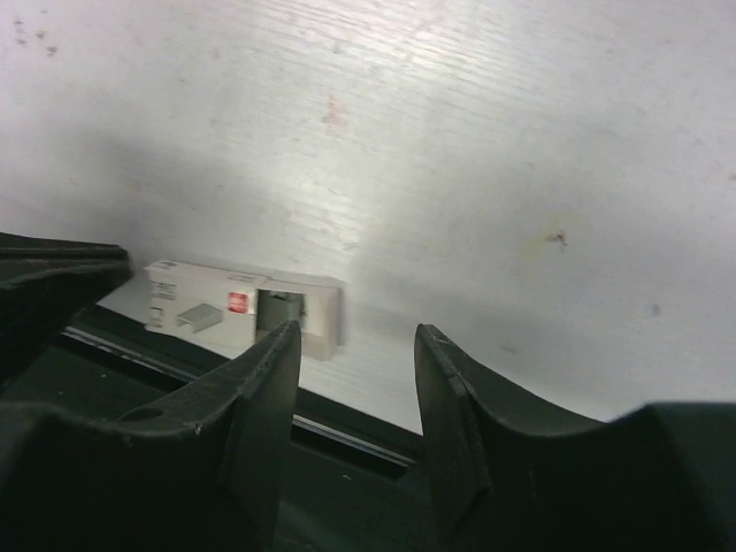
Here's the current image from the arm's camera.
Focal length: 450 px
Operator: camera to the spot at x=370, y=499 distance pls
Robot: 228 millimeters
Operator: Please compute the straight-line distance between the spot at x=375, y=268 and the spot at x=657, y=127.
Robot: 115 millimeters
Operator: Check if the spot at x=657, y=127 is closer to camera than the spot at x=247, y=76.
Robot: yes
